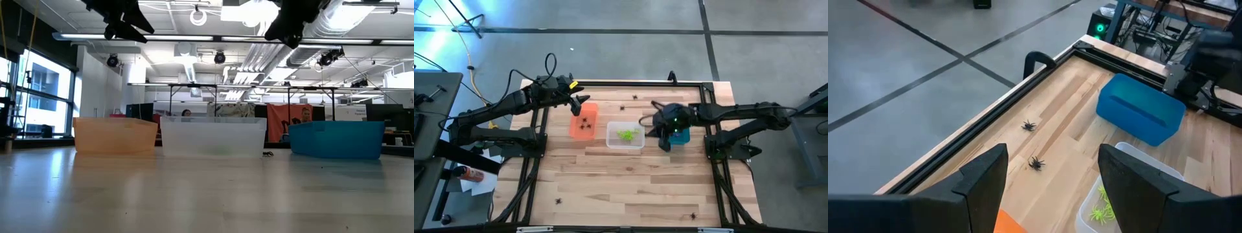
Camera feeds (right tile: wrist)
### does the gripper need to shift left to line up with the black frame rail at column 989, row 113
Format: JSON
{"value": true}

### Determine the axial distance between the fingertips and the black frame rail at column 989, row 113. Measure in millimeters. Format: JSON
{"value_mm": 365}

